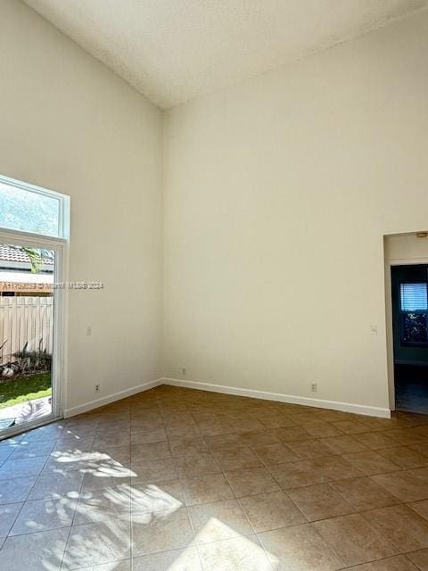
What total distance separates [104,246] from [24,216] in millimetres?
1160

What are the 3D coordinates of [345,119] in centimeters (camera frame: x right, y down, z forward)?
(181, -228, 446)

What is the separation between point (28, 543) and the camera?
2008 mm

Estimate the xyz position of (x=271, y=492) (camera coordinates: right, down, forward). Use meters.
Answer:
(0.45, 1.62, 2.54)

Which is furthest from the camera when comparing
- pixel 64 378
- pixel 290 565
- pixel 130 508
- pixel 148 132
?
pixel 148 132

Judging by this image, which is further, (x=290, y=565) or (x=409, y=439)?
(x=409, y=439)

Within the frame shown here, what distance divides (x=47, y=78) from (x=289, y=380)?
5.09m

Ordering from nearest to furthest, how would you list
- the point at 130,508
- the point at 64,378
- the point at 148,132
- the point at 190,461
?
the point at 130,508 → the point at 190,461 → the point at 64,378 → the point at 148,132

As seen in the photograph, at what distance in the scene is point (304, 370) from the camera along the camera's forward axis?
4613mm

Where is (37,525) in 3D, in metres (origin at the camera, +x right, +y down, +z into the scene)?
(-1.18, 1.61, 2.16)

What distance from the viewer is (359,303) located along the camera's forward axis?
4.29 m

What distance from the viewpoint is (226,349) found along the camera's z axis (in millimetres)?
5227

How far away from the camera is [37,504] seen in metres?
2.39

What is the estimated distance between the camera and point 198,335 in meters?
5.50

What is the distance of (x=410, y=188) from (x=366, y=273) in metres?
1.16

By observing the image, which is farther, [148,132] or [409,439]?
[148,132]

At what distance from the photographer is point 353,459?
10.1ft

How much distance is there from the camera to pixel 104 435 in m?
3.61

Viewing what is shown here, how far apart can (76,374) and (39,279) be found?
1.32m

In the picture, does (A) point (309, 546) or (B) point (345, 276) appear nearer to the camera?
(A) point (309, 546)

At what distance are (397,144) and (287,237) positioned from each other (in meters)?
1.78

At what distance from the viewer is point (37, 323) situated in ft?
13.2

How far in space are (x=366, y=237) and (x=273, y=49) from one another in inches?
117
